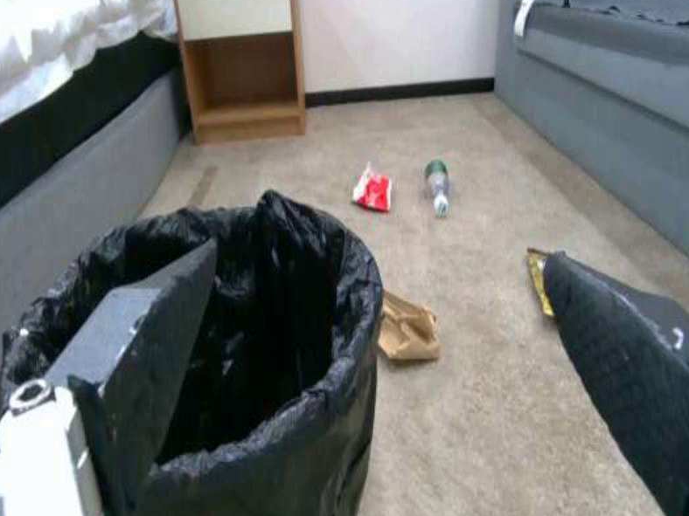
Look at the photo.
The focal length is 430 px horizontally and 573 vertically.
the bin at [276, 337] depth estimate: 18in
less depth (the spot at [302, 217] vs the spot at [505, 182]): the spot at [302, 217]
sensor-to-spot at [361, 430] distance: 12in
closer: the spot at [227, 379] or the spot at [146, 135]: the spot at [227, 379]
measured distance the spot at [302, 217] to the spot at [227, 379]: 7in
